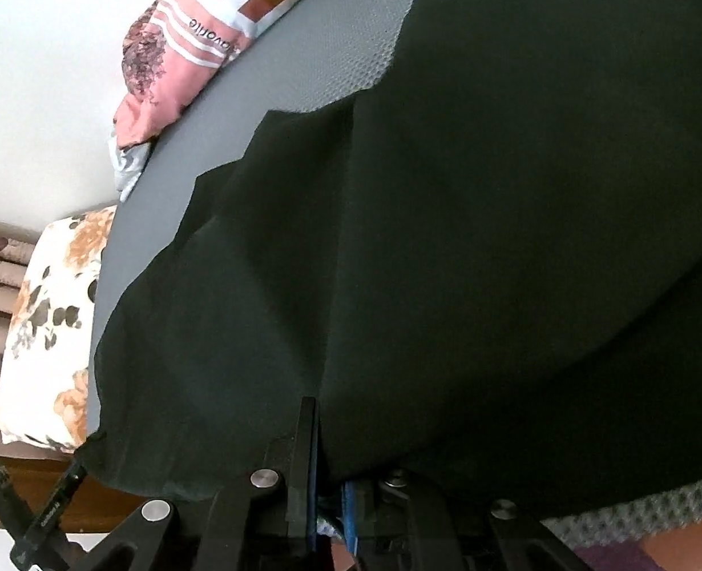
Operator: The pants at <442, 246> or the mat at <327, 57>, which one's closer?
[A] the mat [B] the pants
Robot: B
Operator: depth from camera for the surface at <568, 132>
[A] 181 millimetres [B] 23 millimetres [C] 45 millimetres [D] 91 millimetres
Robot: D
Operator: distance camera the surface at <281, 128>
[A] 190 millimetres [B] 306 millimetres
Robot: A
Operator: For this image, determine the depth of the surface at <435, 239>.
[A] 186 millimetres [B] 107 millimetres
Robot: B
Operator: Which of the surface at <96, 294> and the surface at <136, 211> is the camera farther from?
[A] the surface at <136, 211> [B] the surface at <96, 294>
Robot: B
Operator: Camera-to-surface at <528, 129> range?
[A] 177 millimetres [B] 316 millimetres [C] 99 millimetres
Robot: C
Operator: Tell me how far into the scene the surface at <100, 170> sits, measured from the camera.
[A] 643 millimetres [B] 327 millimetres [C] 84 millimetres [D] 166 millimetres
Robot: A
